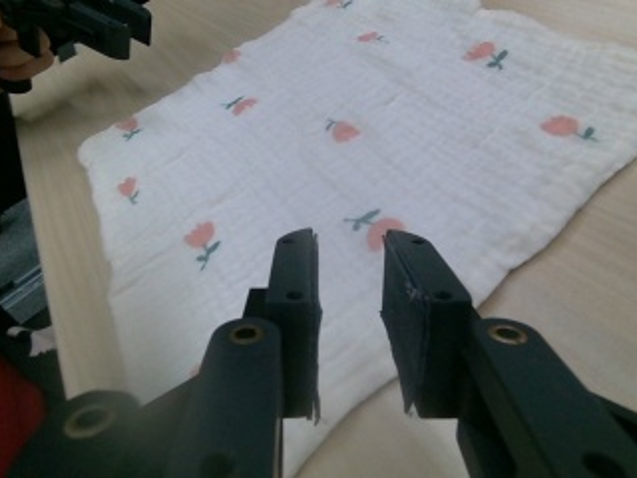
Q1. Looking at this photo, is the surface at (160, 331) farther from the camera than the surface at (2, 283)? Yes or no?
A1. no

Q2. The surface at (566, 337) further away than the surface at (30, 421)? Yes or no?
A2. no

Q3. Estimate the true distance between the surface at (506, 214) and the surface at (566, 337). Measure in centimeters. Leave out the unit.
A3. 5.6

Q4. Of the surface at (357, 441) and the surface at (470, 102), which has the smaller depth?
A4. surface at (357, 441)

Q5. How far is the surface at (506, 214) from me, looking through this camera in centimeters? Leave out the unit.
A5. 17.9

Q6. What is the Euclidean distance between the surface at (2, 283) and the surface at (30, 421) in centimeters? Leave out the unit.
A6. 128.7

